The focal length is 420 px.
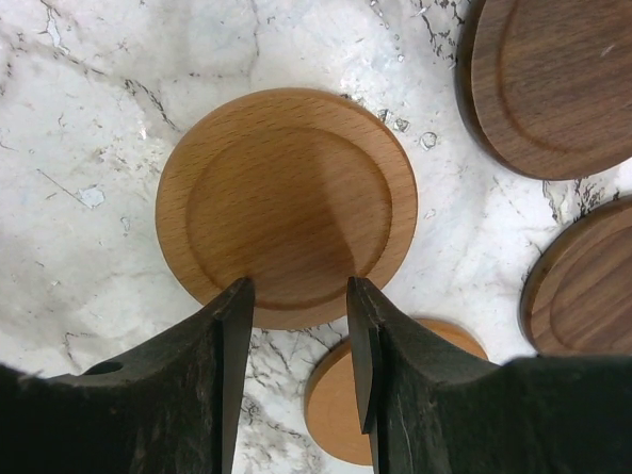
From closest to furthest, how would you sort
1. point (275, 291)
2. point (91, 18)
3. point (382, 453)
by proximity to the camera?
point (382, 453) < point (91, 18) < point (275, 291)

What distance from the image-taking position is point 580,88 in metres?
0.136

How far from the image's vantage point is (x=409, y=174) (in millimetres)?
139

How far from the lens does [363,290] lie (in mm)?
124

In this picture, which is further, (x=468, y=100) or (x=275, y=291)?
(x=275, y=291)

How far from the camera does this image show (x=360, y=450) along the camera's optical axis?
21.0 cm

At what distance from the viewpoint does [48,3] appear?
110mm

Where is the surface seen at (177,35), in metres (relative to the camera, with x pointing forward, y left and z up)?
(0.118, 0.039, 0.057)

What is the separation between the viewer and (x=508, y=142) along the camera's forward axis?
14.0 centimetres

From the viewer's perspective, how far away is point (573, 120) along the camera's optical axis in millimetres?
141

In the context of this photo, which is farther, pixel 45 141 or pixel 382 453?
pixel 45 141

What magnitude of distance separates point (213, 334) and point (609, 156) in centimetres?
14.8

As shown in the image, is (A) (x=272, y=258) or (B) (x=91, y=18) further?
(A) (x=272, y=258)

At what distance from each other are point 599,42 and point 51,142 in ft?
0.568

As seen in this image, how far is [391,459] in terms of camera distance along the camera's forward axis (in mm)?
70

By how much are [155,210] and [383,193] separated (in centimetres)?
7.7

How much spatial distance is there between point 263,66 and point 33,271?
0.347 feet

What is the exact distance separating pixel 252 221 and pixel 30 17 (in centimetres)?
8.3

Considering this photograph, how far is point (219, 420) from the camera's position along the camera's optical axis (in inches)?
3.69

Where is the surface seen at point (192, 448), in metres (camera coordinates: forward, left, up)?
(0.074, 0.022, -0.037)

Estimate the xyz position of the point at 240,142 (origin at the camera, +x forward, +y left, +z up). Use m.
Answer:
(0.129, 0.023, 0.029)

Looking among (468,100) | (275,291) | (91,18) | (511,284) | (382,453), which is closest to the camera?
(382,453)

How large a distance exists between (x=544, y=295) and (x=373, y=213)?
0.290ft
